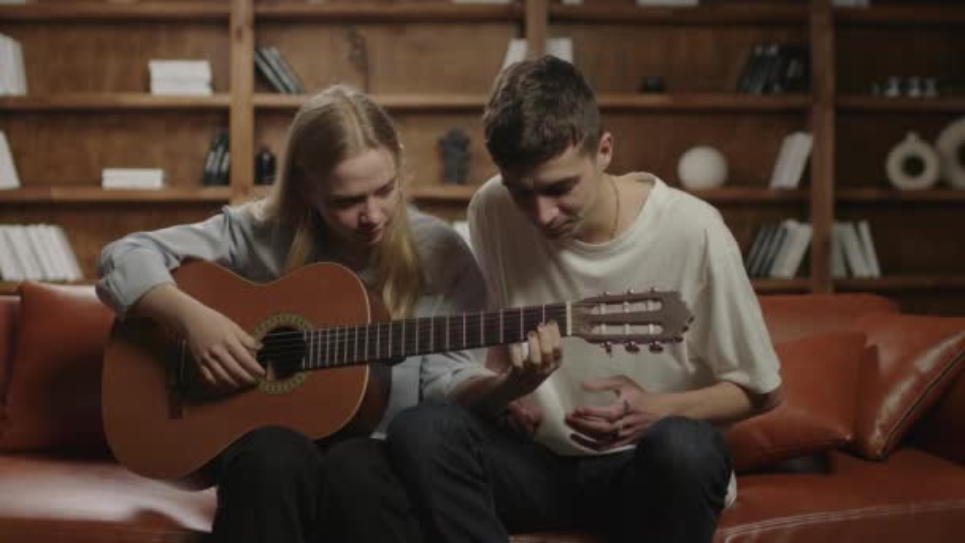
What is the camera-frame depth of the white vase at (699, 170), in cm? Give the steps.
Edges: (676, 168), (728, 168)
Actual size parallel to the image plane ≈ 20.0 cm
Size in pixels = 728 - 676 = 52 px
Focal length ≈ 1110 px
Depth = focal length * actual size / size in pixels = 1110 * 20.0 / 52 = 426.9 cm
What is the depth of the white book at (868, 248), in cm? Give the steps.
Edges: (861, 219), (876, 278)
Actual size parallel to the image plane ≈ 23.5 cm
Size in pixels = sqrt((876 - 861)^2 + (278 - 219)^2) = 61 px
Depth = focal length * actual size / size in pixels = 1110 * 23.5 / 61 = 427.6 cm
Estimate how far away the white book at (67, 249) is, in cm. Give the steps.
Edges: (54, 225), (77, 280)
Actual size parallel to the image plane ≈ 22.9 cm
Size in pixels = sqrt((77 - 54)^2 + (280 - 225)^2) = 60 px
Depth = focal length * actual size / size in pixels = 1110 * 22.9 / 60 = 423.6 cm
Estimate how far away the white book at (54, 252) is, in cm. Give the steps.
Edges: (49, 225), (66, 280)
Actual size parallel to the image plane ≈ 21.7 cm
Size in pixels = sqrt((66 - 49)^2 + (280 - 225)^2) = 58 px
Depth = focal length * actual size / size in pixels = 1110 * 21.7 / 58 = 415.3 cm
